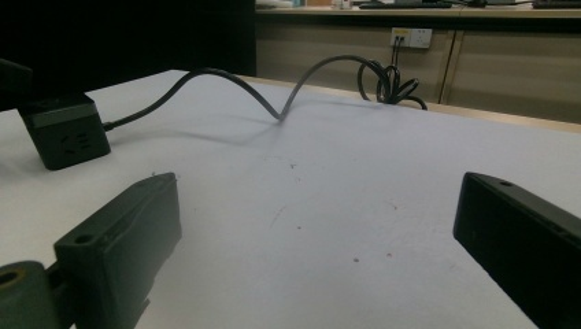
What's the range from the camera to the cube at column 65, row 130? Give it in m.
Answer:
0.280 metres
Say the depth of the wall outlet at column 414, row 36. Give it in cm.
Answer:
133.2 centimetres
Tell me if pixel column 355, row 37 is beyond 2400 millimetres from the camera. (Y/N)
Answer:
N
